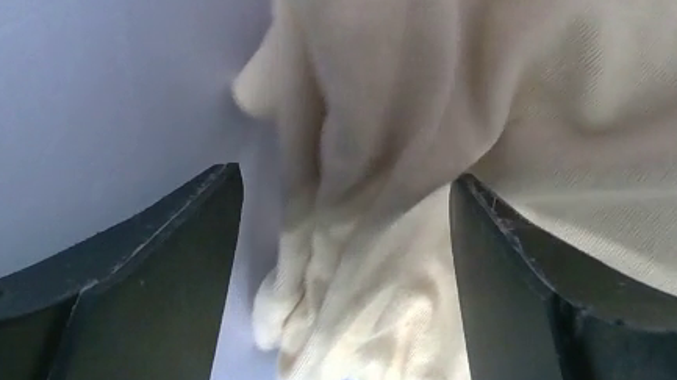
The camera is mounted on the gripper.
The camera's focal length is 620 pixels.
To be level with the tan t-shirt near (569, 27), the gripper must still advance 0.011 m.
The tan t-shirt near (569, 27) is positioned to the gripper's right.
